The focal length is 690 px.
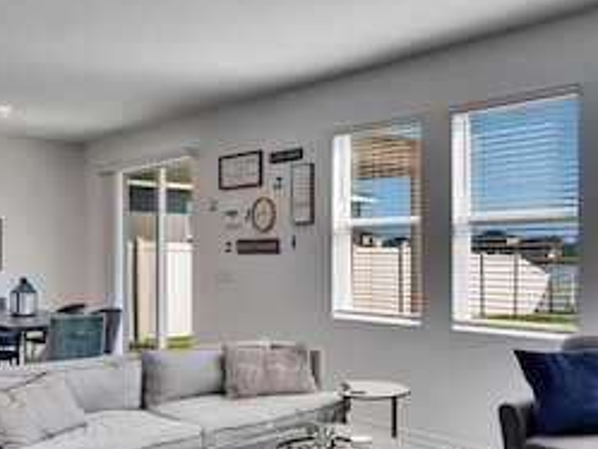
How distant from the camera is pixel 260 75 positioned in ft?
17.7

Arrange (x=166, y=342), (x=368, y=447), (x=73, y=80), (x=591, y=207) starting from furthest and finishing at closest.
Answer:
(x=166, y=342), (x=73, y=80), (x=591, y=207), (x=368, y=447)

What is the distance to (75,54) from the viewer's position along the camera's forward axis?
15.8ft

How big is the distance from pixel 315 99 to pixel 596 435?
132 inches

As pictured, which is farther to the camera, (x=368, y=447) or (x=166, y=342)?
(x=166, y=342)

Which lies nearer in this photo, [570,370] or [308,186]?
[570,370]

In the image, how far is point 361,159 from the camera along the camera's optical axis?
5334 millimetres

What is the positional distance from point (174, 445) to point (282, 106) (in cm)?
332

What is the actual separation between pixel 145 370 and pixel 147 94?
288cm

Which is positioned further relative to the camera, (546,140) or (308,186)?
(308,186)

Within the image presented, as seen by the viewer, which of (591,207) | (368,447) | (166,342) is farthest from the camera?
(166,342)

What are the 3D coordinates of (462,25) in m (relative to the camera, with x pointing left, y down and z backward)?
(-0.98, -1.19, -4.21)

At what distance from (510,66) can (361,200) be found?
59.7 inches

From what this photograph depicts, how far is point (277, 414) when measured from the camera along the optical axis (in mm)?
3782

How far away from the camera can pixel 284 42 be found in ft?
14.9

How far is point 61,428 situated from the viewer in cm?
324

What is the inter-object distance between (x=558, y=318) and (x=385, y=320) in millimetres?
1301

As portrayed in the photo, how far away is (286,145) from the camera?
5.79 m

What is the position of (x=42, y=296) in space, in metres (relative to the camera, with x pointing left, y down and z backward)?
(3.14, 0.90, -8.31)

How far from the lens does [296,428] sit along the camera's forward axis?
3833 mm

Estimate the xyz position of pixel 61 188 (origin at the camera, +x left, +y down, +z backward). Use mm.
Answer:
(2930, -421, -8474)

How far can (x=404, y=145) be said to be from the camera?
4.98 m

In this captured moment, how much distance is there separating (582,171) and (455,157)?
2.94 feet
